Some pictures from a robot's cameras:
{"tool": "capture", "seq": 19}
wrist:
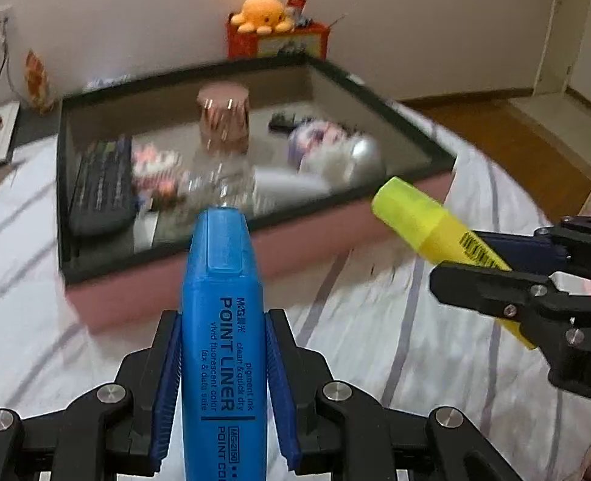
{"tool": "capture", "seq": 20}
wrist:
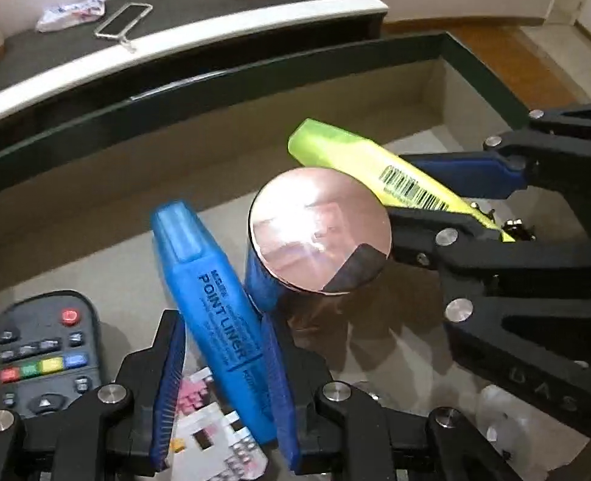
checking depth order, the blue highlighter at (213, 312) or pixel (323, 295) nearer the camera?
Pixel (323, 295)

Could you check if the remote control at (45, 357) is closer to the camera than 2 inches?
No

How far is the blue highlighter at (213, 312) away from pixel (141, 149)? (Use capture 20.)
2.9 inches

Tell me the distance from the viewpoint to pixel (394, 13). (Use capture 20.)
56.9 inches

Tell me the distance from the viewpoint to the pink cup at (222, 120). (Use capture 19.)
12.0 inches

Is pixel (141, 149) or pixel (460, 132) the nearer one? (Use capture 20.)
Pixel (141, 149)

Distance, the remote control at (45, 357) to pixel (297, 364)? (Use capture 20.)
3.3 inches

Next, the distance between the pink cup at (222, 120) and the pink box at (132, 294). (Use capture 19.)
6.9 inches

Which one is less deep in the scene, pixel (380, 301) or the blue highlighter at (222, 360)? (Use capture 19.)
The blue highlighter at (222, 360)

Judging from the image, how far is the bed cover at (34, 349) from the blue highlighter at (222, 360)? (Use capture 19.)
6.4 inches

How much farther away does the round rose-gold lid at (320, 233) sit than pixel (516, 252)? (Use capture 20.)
1.0 inches

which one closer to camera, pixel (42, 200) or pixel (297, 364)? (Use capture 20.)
Pixel (297, 364)

